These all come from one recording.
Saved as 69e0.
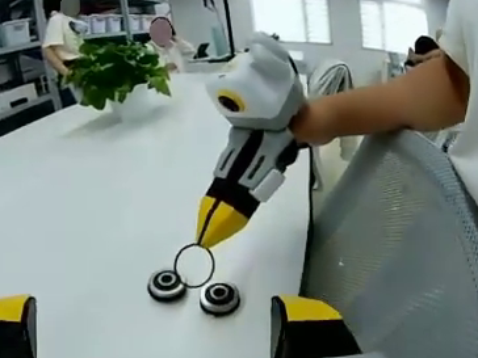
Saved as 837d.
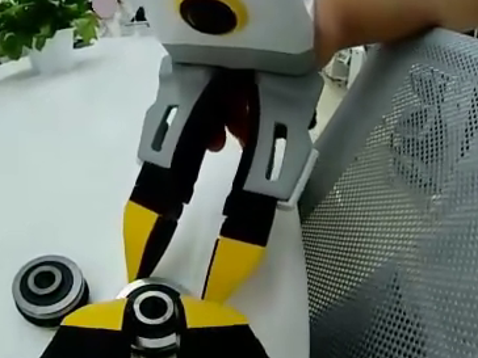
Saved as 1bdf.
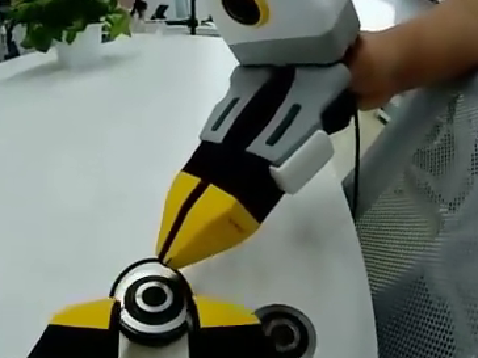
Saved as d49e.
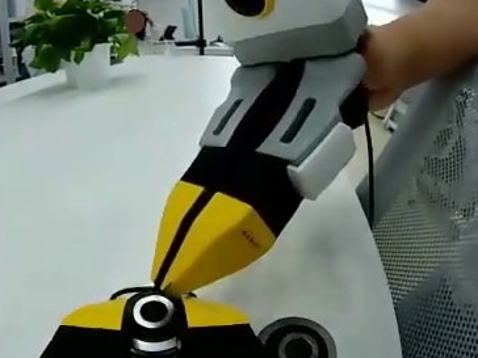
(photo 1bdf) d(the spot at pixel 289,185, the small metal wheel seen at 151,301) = 8.9 cm
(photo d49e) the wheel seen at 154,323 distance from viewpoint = 11.0 cm
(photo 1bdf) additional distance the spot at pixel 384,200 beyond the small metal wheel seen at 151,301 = 12.5 cm
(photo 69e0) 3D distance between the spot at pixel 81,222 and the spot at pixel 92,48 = 68.4 cm
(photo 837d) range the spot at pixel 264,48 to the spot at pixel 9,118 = 43.6 cm
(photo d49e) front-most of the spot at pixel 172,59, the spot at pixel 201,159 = The spot at pixel 201,159
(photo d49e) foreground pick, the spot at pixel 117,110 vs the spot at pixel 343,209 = The spot at pixel 343,209
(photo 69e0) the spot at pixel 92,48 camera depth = 77.5 cm
